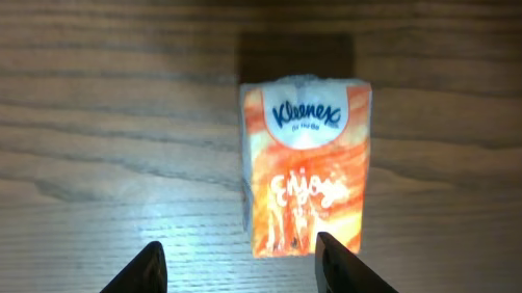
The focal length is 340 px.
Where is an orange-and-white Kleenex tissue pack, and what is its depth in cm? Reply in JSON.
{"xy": [307, 112], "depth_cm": 13.0}
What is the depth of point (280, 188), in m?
0.14
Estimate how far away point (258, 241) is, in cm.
14.1
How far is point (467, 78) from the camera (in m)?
0.16
